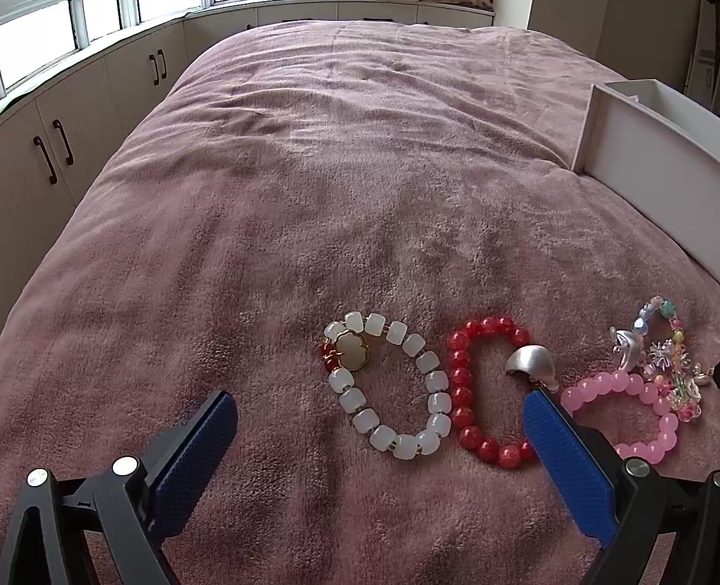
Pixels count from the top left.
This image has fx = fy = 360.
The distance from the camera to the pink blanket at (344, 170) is 24.4 centimeters.
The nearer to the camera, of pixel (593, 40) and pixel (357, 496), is pixel (357, 496).
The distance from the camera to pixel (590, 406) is 14.9 centimeters.
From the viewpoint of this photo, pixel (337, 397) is 14.9 centimeters away.
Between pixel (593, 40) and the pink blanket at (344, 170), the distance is 164.8 centimeters.
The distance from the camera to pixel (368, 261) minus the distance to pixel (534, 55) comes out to -30.3 centimeters.
